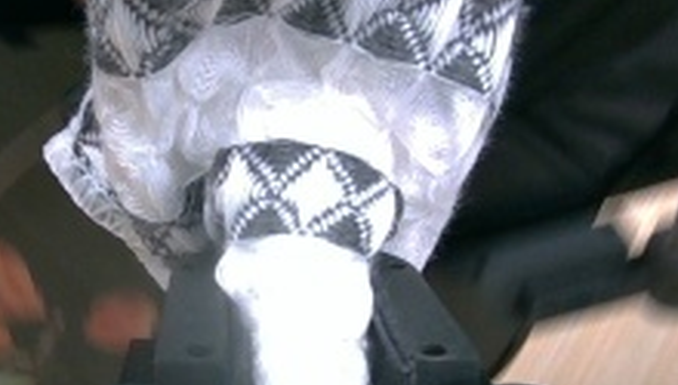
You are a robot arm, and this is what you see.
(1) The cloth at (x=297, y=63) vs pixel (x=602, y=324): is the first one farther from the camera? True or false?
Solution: False.
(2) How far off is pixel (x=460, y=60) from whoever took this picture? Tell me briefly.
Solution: It's 8.4 cm away.
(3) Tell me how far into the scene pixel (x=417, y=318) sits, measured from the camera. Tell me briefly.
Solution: 7.9 cm.
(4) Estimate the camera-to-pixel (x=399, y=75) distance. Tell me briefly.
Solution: I'd say 8.3 cm.
